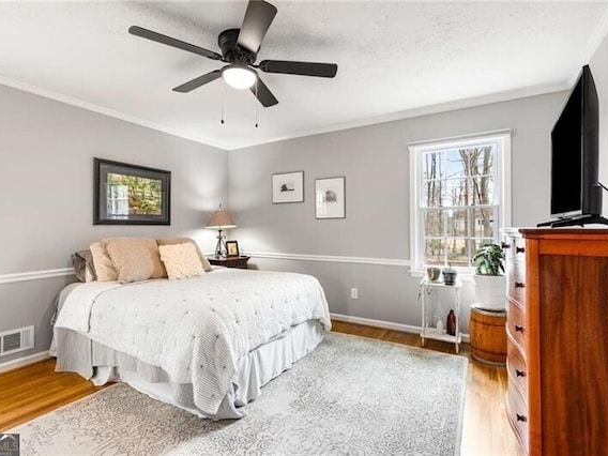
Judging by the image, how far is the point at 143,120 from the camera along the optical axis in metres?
3.64

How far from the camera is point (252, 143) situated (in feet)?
15.3

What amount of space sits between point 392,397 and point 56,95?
3.94 meters

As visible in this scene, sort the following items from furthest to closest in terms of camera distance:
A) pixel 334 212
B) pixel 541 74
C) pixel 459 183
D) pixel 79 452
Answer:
pixel 334 212, pixel 459 183, pixel 541 74, pixel 79 452

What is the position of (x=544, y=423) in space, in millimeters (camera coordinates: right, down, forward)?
(921, 751, 1214)

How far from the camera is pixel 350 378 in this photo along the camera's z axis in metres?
2.48

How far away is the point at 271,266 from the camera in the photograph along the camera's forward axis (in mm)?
4569

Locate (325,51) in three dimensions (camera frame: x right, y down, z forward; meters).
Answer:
(0.16, -1.30, 2.29)

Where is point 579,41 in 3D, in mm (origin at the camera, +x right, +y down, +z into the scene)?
(1918, -1303, 2212)

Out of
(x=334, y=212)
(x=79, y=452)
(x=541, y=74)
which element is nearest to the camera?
(x=79, y=452)

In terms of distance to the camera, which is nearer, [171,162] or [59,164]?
[59,164]

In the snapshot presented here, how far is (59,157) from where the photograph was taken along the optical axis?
293cm

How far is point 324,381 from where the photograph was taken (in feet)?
7.94

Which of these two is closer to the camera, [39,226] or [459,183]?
[39,226]

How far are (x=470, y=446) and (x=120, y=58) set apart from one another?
11.4 feet

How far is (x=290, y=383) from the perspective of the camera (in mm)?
2377

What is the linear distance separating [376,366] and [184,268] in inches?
81.0

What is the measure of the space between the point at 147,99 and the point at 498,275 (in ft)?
12.3

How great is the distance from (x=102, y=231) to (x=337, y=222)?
2726 mm

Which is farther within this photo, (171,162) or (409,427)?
(171,162)

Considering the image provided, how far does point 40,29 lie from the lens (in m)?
1.96

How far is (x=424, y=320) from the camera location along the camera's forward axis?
3225 mm

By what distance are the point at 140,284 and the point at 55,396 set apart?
3.14 ft
